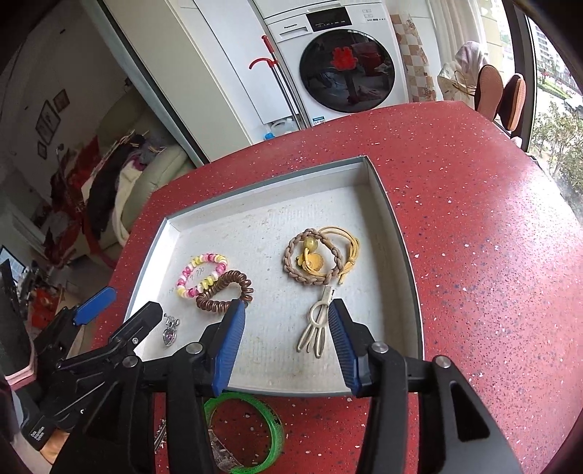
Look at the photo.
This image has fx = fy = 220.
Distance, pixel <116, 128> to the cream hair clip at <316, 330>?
Approx. 1815 millimetres.
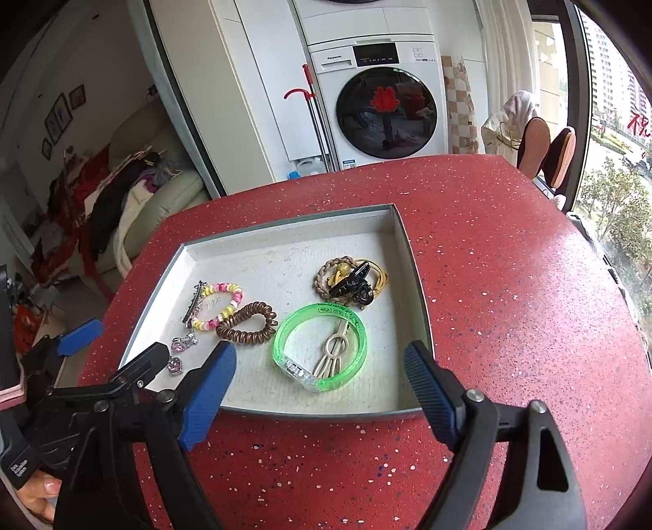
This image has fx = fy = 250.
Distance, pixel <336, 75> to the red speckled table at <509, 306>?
Approx. 1166 millimetres.
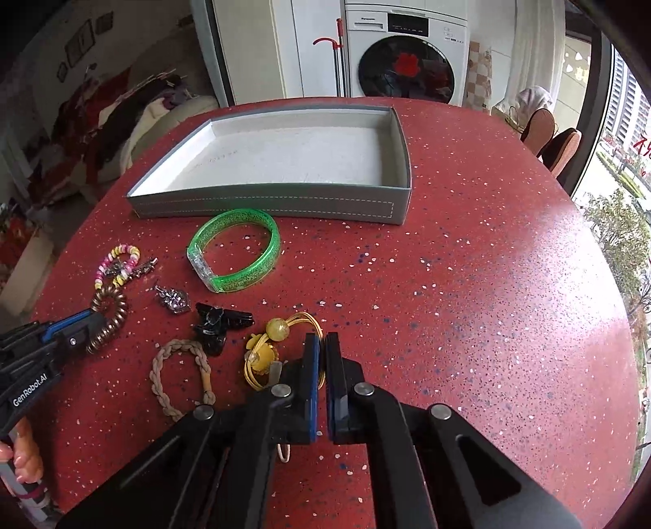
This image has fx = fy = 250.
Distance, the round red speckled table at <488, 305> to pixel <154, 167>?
Approx. 370 millimetres.
